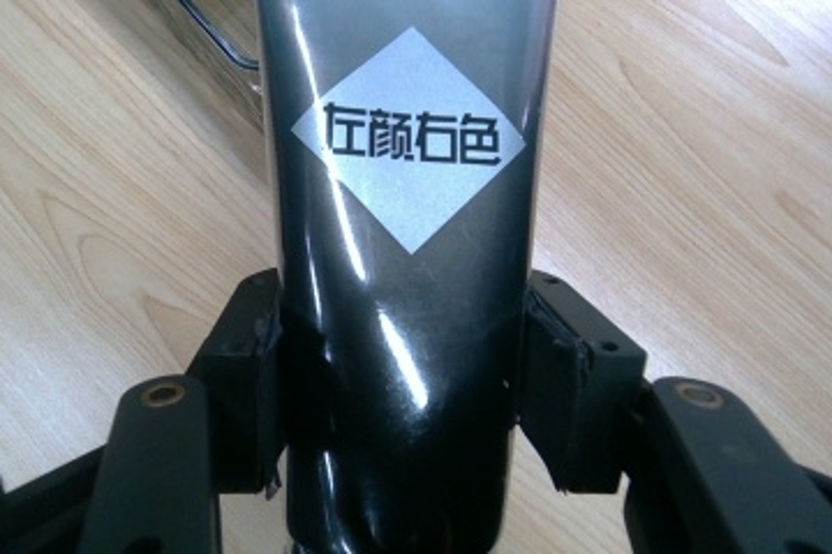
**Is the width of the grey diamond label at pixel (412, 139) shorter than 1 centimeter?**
No

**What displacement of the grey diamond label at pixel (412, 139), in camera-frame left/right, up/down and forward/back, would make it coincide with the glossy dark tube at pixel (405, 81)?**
0.1 centimeters left; 0.8 centimeters up; 0.0 centimeters back

